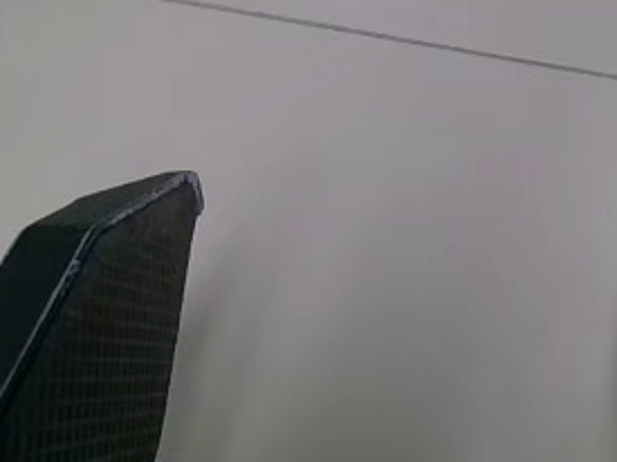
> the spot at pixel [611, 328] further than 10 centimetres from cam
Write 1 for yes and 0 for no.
1
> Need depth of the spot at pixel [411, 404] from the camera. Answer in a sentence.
The spot at pixel [411, 404] sits about 15.0 centimetres away.
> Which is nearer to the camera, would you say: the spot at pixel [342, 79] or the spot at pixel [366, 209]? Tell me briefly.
The spot at pixel [366, 209], by the look of it.
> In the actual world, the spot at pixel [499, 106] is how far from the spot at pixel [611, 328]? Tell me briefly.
Roughly 7.0 centimetres.
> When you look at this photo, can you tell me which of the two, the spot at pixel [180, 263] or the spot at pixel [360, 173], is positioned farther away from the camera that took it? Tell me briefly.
Looks like the spot at pixel [360, 173].
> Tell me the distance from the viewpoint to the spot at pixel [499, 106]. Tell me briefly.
20.9 centimetres, roughly.
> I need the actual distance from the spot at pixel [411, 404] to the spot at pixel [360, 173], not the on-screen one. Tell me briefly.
Straight line: 6.0 centimetres.
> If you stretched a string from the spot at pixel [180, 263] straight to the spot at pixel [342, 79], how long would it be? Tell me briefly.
Roughly 13.0 centimetres.
